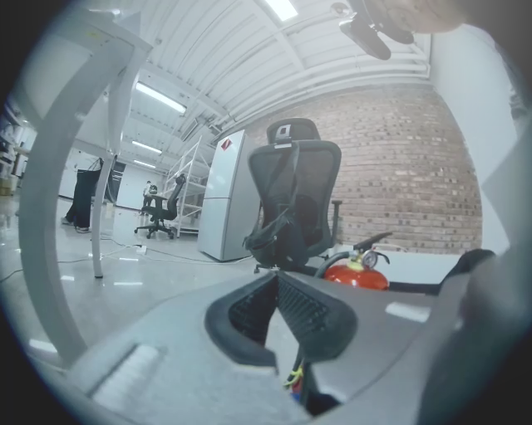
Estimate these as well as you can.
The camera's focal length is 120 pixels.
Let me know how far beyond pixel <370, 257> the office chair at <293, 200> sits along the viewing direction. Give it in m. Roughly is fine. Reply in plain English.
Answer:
Around 0.3 meters, I think.
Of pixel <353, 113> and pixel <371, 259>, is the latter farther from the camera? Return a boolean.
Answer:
False
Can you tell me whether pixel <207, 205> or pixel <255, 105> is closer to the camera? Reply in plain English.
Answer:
Pixel <207, 205> is closer to the camera.
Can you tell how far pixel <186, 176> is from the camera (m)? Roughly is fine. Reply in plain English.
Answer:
Roughly 2.3 meters from the viewpoint.
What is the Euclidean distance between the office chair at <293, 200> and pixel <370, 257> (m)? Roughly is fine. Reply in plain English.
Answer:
My estimate is 0.4 meters.
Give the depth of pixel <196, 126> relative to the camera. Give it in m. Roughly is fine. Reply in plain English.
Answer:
It's 2.6 meters away.
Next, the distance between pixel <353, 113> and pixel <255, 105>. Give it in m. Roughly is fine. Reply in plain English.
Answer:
roughly 1.6 meters
